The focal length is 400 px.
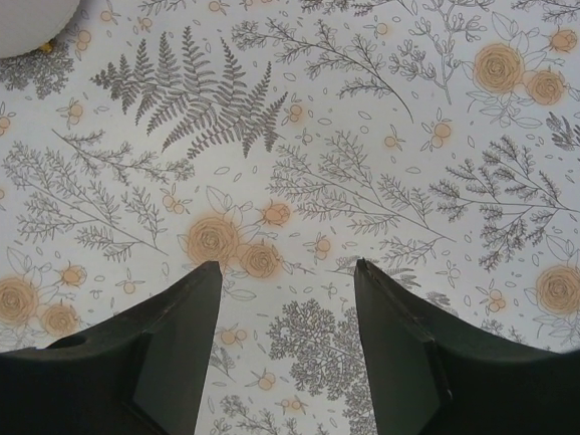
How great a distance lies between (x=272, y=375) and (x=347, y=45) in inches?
10.60

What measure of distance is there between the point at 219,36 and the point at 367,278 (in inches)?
10.31

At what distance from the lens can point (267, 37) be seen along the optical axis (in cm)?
31.3

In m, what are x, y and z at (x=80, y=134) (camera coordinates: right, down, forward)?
(-0.169, -0.067, 0.317)

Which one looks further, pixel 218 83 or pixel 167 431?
pixel 218 83

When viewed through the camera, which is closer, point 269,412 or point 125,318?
point 125,318

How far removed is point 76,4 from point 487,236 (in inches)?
14.14

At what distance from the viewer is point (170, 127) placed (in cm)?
31.5

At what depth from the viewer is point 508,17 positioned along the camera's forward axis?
1.010ft

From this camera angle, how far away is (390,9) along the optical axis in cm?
31.0

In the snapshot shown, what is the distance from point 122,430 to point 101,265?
0.279 m

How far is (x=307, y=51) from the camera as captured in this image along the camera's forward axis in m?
0.312

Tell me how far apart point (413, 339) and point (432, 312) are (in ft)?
0.059

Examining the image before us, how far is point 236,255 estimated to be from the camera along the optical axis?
315 millimetres

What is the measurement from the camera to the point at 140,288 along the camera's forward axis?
1.041 feet

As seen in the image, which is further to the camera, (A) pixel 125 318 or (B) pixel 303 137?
(B) pixel 303 137

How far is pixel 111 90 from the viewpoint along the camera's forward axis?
31.6cm

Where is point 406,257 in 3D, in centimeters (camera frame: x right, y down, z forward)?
(9.3, 3.2, 31.2)

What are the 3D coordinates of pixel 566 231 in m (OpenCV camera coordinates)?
(0.219, 0.011, 0.309)

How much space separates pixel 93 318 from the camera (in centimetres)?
31.8

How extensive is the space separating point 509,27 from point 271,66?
19.0cm
